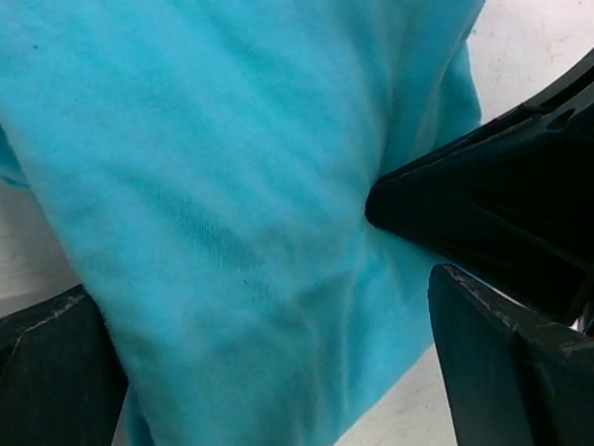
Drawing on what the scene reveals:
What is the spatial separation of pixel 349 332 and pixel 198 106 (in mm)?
91

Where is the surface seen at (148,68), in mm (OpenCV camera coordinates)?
(-37, -39, 130)

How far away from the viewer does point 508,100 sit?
0.907ft

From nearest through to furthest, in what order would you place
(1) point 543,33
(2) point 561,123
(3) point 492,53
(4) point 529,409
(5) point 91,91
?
1. (4) point 529,409
2. (5) point 91,91
3. (2) point 561,123
4. (3) point 492,53
5. (1) point 543,33

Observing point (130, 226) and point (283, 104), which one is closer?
point (130, 226)

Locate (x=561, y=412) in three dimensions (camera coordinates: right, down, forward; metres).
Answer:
(0.037, 0.027, 0.072)

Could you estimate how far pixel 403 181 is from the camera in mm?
179

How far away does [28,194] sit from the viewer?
0.135m

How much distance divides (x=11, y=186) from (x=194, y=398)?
72 millimetres

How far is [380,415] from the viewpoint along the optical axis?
21.9cm

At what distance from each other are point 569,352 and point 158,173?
99 millimetres

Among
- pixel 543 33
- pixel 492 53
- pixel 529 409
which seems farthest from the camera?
pixel 543 33

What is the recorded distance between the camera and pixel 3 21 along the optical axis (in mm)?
107

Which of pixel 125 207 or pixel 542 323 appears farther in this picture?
pixel 125 207

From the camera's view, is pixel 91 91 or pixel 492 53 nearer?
pixel 91 91

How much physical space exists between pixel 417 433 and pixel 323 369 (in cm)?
9.4

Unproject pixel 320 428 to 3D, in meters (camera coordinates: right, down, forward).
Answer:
(0.008, 0.068, 0.170)

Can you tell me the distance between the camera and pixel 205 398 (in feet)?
0.450

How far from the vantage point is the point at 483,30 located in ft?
0.858

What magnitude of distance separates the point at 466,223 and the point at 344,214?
0.135ft

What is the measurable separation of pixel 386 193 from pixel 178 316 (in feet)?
0.288

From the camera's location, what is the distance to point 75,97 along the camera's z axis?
0.118 m

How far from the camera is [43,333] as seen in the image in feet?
0.313
